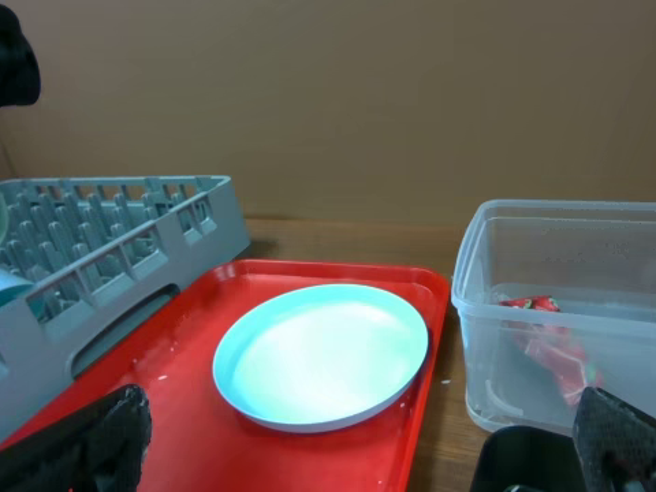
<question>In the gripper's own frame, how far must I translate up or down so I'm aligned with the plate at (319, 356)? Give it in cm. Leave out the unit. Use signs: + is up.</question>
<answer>-18.3</answer>
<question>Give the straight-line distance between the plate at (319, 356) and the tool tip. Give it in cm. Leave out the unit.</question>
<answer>30.9</answer>
